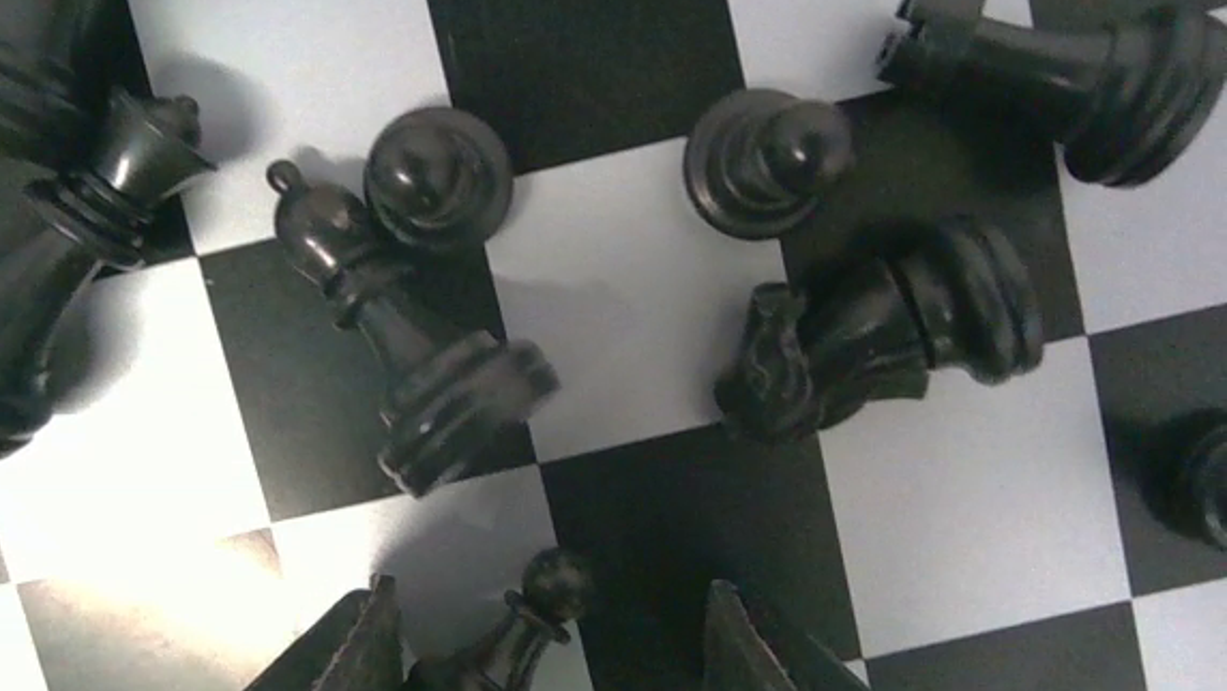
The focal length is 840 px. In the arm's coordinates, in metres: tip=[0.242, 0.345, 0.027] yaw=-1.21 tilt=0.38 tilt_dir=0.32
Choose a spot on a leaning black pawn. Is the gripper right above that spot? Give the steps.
Leaning black pawn: at (488, 685)
Where the gripper would land: (556, 633)
Offset right in the picture: about -0.008 m
Offset up in the picture: about -0.003 m
Picture right, in the arm's axes = (cos(yaw), sin(yaw)) = (cos(-1.21), sin(-1.21)) = (0.353, -0.936)
Picture up, in the arm's axes = (-sin(yaw), cos(yaw)) = (0.936, 0.353)
Move = offset right * picture right + offset up * picture up = -0.008 * (0.353, -0.936) + (-0.003) * (0.936, 0.353) = (-0.006, 0.006) m
Target = tip + move = (0.242, 0.345) + (-0.006, 0.006) = (0.236, 0.351) m
Length of the move = sqrt((-0.006)^2 + 0.006^2) = 0.008 m
Lined up (within 0.02 m)? 0.008 < 0.02, so yes
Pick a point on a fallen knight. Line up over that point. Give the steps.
Fallen knight: at (884, 329)
Where the gripper would land: (556, 633)
Offset right in the picture: about 0.032 m
Offset up in the picture: about 0.035 m
Picture right, in the arm's axes = (cos(yaw), sin(yaw)) = (cos(-1.21), sin(-1.21)) = (0.353, -0.936)
Picture up, in the arm's axes = (-sin(yaw), cos(yaw)) = (0.936, 0.353)
Move = offset right * picture right + offset up * picture up = 0.032 * (0.353, -0.936) + 0.035 * (0.936, 0.353) = (0.044, -0.018) m
Target = tip + move = (0.242, 0.345) + (0.044, -0.018) = (0.286, 0.327) m
Length of the move = sqrt(0.044^2 + (-0.018)^2) = 0.048 m
Lined up already (within 0.02 m)? 0.048 >= 0.02, so no
